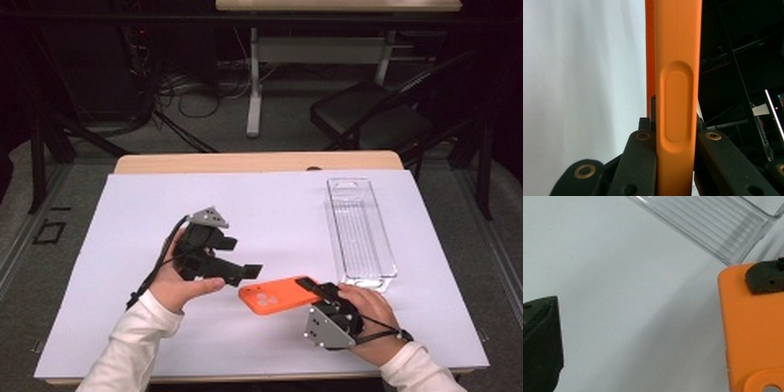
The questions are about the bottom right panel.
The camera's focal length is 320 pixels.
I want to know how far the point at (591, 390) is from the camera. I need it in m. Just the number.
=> 0.228
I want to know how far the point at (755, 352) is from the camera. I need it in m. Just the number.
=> 0.145
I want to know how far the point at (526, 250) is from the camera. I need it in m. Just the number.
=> 0.279
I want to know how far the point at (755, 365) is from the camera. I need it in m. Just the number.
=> 0.139
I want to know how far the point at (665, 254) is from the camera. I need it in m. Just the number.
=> 0.312
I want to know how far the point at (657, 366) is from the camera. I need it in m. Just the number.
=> 0.248
